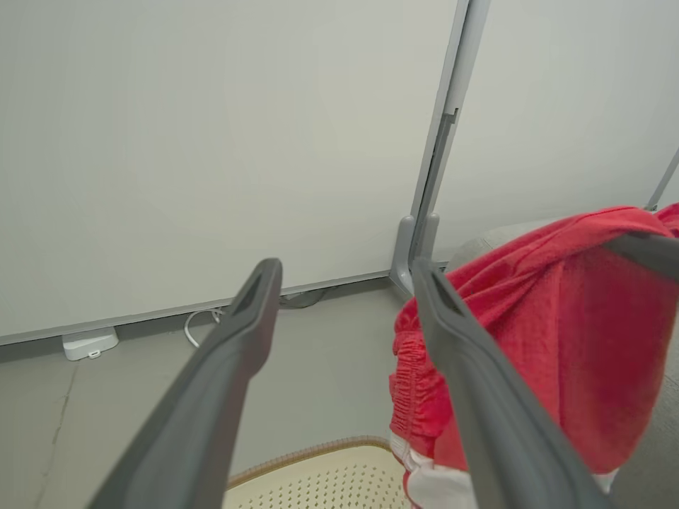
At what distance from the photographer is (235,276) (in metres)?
0.751

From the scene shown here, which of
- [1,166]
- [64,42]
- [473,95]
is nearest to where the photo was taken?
[64,42]

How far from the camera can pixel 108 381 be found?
2.166 ft

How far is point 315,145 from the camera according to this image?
0.667 metres

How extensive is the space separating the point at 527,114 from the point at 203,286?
863 millimetres

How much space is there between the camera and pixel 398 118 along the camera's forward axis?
2.310ft

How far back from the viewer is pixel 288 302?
90.0 centimetres

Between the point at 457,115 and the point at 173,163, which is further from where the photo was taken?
the point at 457,115

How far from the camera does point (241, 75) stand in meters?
0.557

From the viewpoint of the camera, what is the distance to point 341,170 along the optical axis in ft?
2.352

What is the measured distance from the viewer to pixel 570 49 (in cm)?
75.6

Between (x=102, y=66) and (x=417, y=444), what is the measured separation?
61.0 centimetres

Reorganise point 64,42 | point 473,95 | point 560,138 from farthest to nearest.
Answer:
point 560,138 > point 473,95 > point 64,42

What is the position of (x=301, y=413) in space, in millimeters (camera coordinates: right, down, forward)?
(-68, 291, 641)

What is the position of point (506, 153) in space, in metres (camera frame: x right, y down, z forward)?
(0.434, -0.264, 0.861)

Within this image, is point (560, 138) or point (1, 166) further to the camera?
point (560, 138)

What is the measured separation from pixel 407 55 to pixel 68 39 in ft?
1.772

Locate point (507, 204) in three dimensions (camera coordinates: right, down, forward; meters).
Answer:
(0.491, -0.145, 0.973)

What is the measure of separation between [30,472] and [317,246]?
0.604 meters

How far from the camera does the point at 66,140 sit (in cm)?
51.4

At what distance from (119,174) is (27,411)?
435 mm

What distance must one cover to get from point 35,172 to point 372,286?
2.490ft
